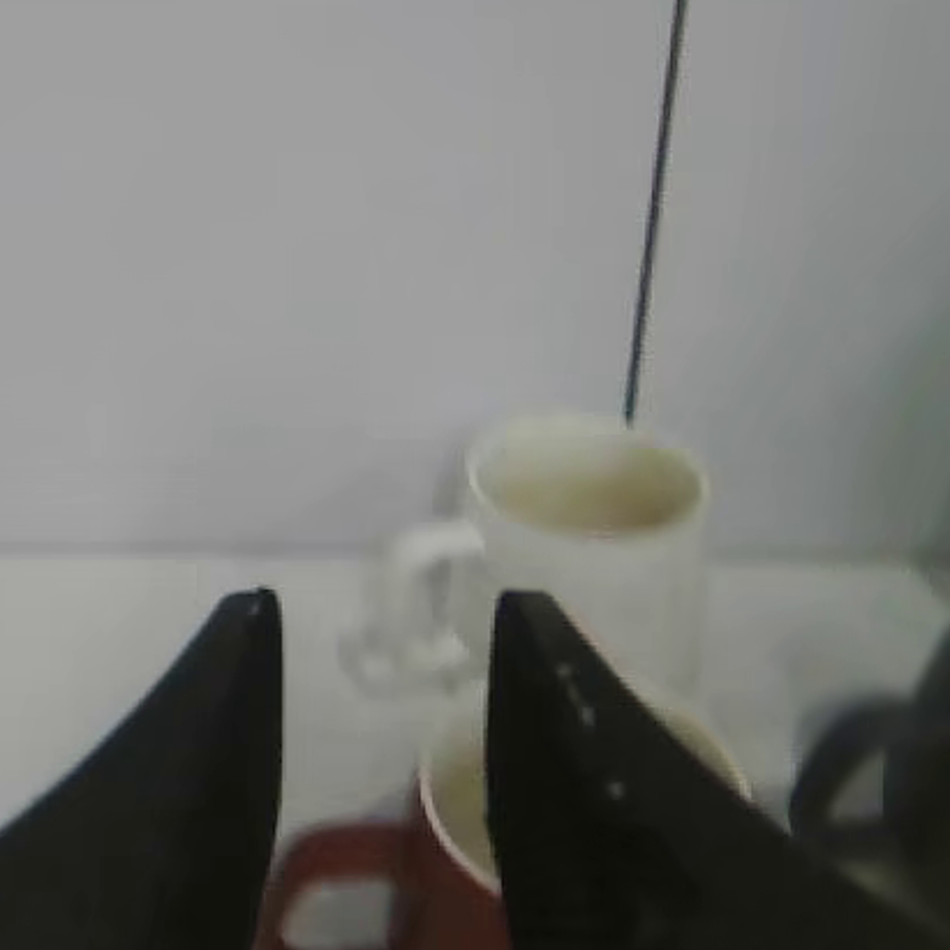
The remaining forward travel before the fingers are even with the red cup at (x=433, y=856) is 10.2 centimetres.
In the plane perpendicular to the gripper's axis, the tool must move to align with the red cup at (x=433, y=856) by 1.3 centimetres to the right and 11.8 centimetres down.
